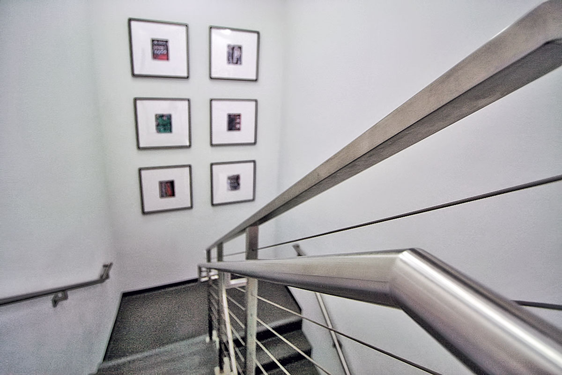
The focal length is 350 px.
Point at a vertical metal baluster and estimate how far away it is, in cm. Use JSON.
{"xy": [208, 299], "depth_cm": 303.5}
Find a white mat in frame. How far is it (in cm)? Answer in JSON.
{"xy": [166, 188], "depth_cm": 384.6}
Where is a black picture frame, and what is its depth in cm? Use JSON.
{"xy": [157, 37], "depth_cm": 337.4}
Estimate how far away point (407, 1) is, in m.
2.08
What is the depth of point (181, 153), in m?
3.81
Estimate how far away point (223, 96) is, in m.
3.79
